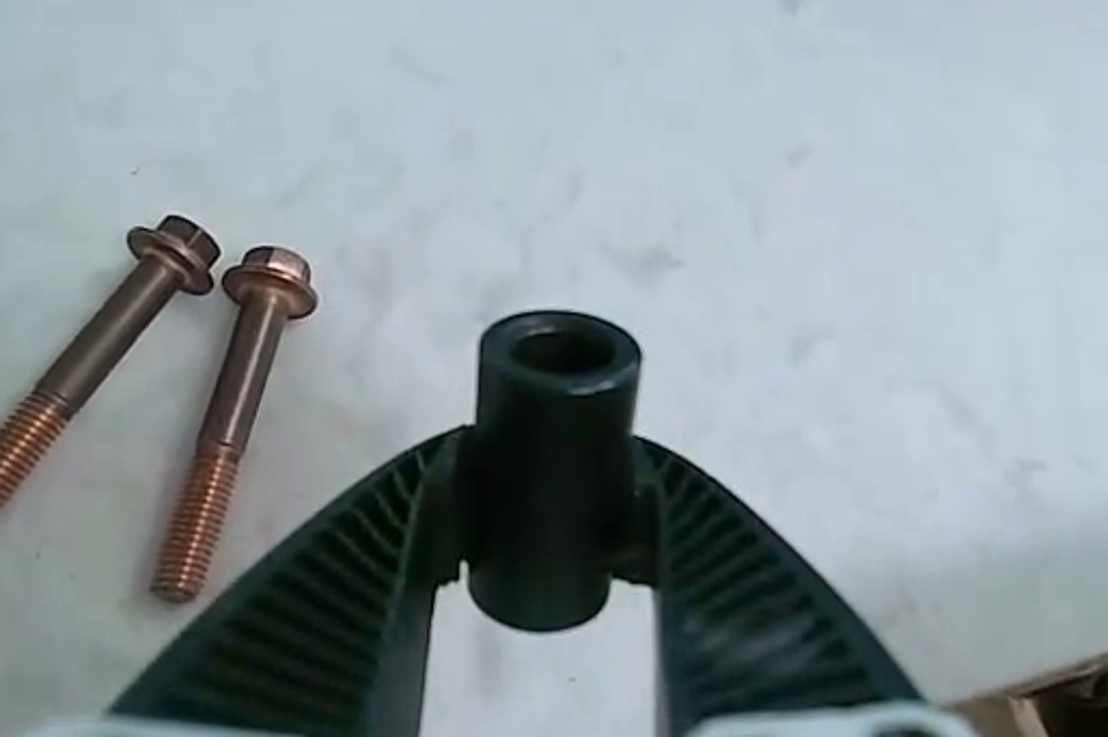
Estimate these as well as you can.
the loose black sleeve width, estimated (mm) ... 23
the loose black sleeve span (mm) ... 42
